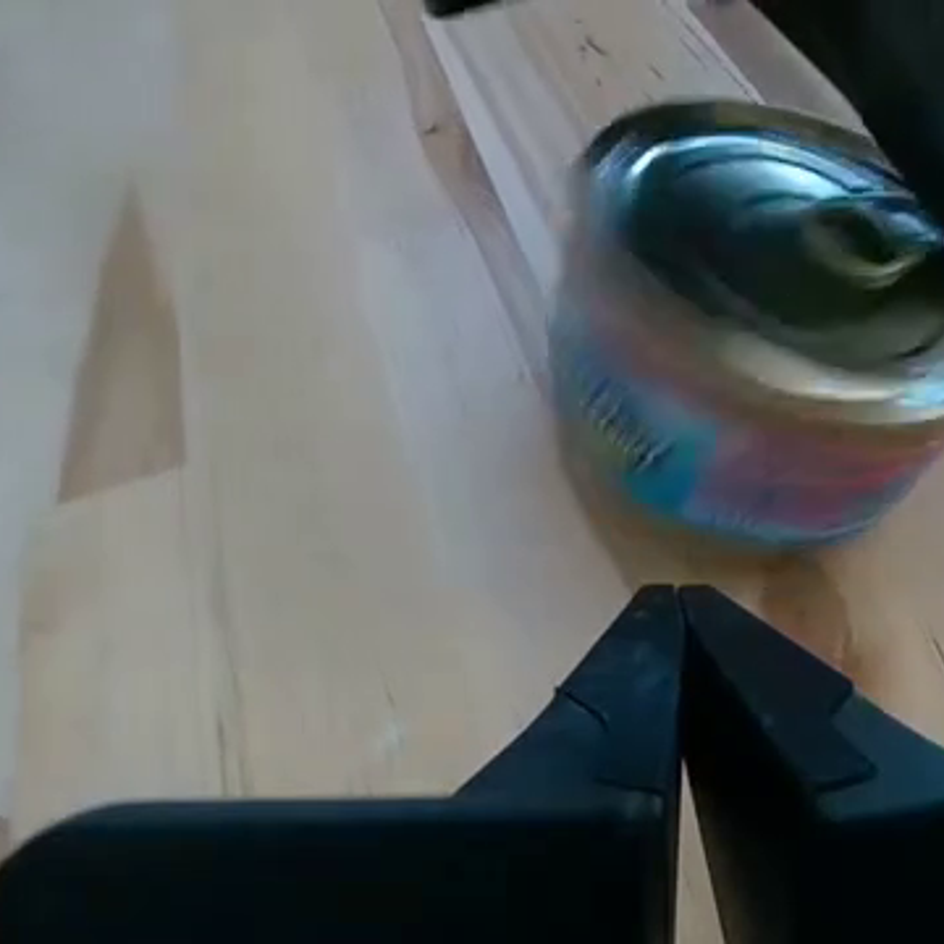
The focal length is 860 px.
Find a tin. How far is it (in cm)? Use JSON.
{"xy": [790, 339], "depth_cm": 13.6}
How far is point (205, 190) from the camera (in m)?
0.258
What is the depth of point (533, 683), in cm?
16.5
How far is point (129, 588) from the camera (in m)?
0.184
